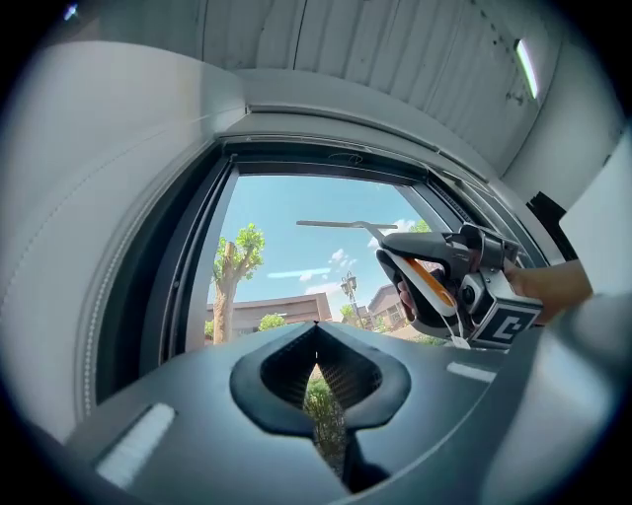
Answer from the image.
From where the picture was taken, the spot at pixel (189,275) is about 6.3 inches away.
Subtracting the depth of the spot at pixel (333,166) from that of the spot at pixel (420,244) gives -10.9 inches.
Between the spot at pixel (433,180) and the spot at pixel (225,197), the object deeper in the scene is the spot at pixel (433,180).
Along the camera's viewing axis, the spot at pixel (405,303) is 5.8 inches out.
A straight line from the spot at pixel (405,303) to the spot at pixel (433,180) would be 25.5 inches long.
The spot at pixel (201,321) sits 6.2 inches from the camera.
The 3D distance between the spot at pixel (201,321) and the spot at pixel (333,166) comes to 18.8 inches.
